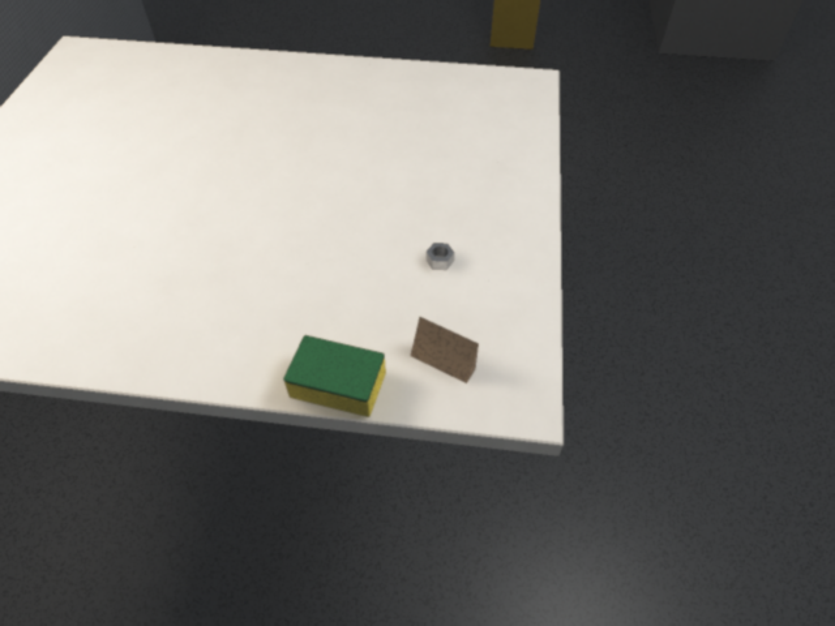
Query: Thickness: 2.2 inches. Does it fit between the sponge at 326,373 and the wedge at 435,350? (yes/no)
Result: no
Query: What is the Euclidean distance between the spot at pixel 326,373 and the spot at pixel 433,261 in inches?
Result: 8.5
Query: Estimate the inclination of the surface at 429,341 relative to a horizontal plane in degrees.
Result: 67
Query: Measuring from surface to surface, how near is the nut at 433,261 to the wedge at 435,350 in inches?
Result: 4.5
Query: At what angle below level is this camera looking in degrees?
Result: 53
